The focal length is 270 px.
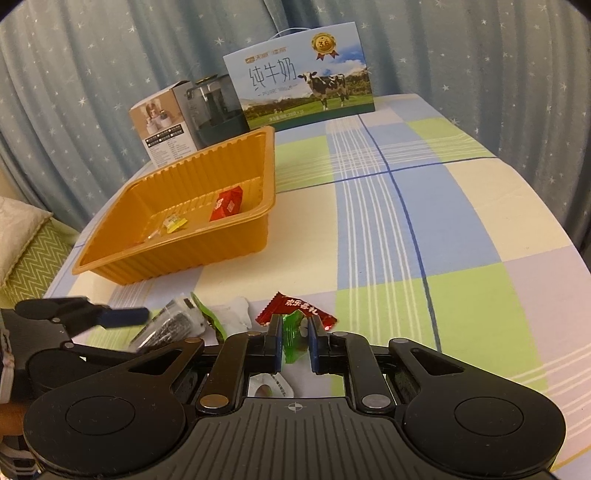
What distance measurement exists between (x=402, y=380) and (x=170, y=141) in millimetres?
671

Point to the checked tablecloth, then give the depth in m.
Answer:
(424, 239), 0.231 m

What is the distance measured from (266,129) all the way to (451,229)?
27.3cm

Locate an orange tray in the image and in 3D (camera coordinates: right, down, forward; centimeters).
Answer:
(236, 243), at (-5.7, -1.1, 26.4)

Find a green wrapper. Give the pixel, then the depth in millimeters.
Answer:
[293,341], 134 millimeters

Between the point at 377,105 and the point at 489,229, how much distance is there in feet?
1.436

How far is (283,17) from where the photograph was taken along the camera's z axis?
495mm

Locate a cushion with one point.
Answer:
[18,229]

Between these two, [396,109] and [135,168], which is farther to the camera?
[135,168]

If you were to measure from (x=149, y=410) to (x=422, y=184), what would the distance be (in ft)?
1.058

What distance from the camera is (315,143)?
44.8 centimetres

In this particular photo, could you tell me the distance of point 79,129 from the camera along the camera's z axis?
29.78 inches

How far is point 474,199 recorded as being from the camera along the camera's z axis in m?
0.247

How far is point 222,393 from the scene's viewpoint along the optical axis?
0.194ft

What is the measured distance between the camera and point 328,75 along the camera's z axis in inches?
18.05

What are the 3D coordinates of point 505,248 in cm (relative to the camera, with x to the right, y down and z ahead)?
(18.6, -0.6, 19.3)

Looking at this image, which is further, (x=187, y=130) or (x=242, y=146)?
(x=187, y=130)

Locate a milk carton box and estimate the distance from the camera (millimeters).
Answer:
(303, 78), 467 millimeters

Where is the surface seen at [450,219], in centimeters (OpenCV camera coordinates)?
(15.1, -3.5, 23.8)

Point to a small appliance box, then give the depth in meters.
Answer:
[162, 125], 0.542 meters

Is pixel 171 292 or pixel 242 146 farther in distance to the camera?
pixel 242 146

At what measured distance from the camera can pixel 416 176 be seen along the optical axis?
0.300 metres

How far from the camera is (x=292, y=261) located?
0.260m
